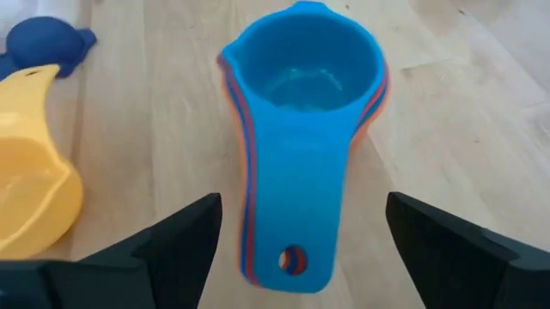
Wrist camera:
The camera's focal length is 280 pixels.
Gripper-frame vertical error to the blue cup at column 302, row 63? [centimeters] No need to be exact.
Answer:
up 5 cm
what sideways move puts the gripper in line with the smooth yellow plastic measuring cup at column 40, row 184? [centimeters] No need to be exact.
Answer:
left 15 cm
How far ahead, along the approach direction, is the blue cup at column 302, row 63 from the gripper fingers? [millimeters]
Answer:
73 mm
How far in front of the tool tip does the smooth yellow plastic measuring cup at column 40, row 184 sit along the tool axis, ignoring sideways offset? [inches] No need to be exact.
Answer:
2 in
